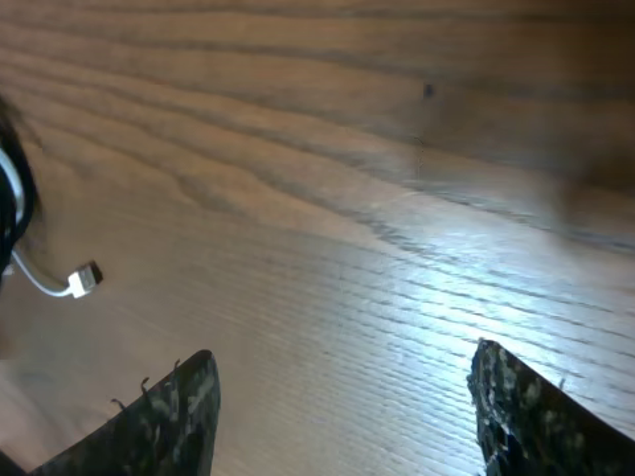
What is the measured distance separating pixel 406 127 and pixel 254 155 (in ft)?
0.198

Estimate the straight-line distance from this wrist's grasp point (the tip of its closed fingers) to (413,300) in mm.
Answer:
58

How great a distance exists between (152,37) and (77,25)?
4.9 cm

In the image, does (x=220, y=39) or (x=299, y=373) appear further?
(x=299, y=373)

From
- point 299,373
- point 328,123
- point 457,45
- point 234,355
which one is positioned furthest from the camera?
point 234,355

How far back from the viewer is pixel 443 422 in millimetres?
154

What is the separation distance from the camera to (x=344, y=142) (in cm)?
13.7

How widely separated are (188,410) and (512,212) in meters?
0.094

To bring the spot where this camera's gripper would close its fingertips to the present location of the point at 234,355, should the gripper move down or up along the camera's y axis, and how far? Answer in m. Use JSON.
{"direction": "down", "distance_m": 0.022}

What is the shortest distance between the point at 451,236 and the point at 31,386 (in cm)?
41.6

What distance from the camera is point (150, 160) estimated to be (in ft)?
0.633

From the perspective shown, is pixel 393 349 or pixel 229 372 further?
pixel 229 372

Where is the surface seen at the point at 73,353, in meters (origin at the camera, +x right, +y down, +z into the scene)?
(-0.175, 0.083, 0.314)

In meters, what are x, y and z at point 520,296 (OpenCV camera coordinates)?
(0.060, 0.017, 0.123)

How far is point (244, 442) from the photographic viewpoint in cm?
23.1

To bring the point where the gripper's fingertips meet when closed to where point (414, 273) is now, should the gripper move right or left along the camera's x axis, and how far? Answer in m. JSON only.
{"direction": "right", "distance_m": 0.028}

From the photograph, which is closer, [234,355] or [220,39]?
[220,39]

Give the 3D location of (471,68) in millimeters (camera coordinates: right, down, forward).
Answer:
(40, -44, 110)

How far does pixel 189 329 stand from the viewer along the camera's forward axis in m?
0.222

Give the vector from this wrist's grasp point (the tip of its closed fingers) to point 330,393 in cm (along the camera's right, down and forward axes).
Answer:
(0.2, 3.1, 8.7)

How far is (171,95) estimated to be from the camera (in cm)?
17.2

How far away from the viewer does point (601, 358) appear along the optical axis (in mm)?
116

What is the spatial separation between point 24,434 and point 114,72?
1.445 feet

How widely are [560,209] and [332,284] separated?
0.081 metres

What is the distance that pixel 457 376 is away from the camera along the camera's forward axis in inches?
5.68

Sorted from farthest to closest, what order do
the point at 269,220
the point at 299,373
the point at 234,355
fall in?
the point at 234,355
the point at 299,373
the point at 269,220

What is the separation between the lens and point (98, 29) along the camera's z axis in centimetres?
18.3
